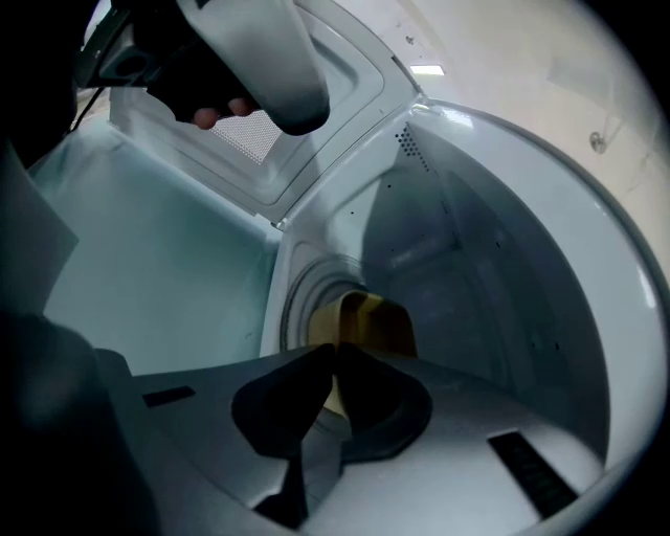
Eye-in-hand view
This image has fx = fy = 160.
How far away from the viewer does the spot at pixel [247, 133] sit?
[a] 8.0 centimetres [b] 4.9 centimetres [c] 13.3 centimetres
[c] 13.3 centimetres
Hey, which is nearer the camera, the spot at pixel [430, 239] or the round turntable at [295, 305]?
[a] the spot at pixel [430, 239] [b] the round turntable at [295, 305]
[b] the round turntable at [295, 305]
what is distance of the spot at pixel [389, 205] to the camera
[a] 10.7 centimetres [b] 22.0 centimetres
[b] 22.0 centimetres
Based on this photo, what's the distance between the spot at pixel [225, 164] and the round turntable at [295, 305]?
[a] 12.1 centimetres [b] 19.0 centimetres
[b] 19.0 centimetres
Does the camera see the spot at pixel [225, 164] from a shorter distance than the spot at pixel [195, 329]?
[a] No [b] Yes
[a] No
